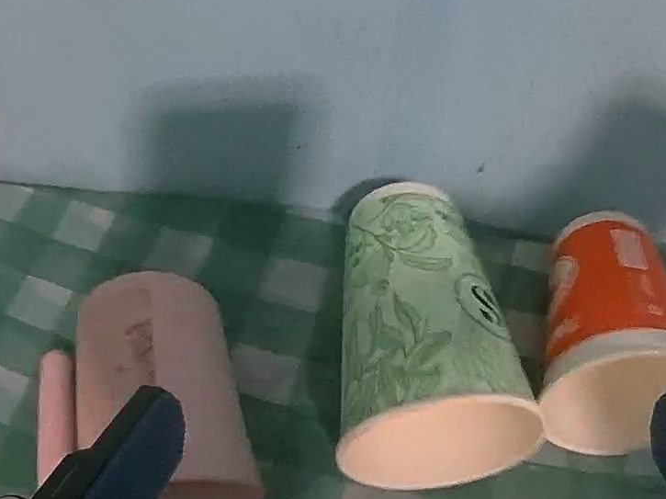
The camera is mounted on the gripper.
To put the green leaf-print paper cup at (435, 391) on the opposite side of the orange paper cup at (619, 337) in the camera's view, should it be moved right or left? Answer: right
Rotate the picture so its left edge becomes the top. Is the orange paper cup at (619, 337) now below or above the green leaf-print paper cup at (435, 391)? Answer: below
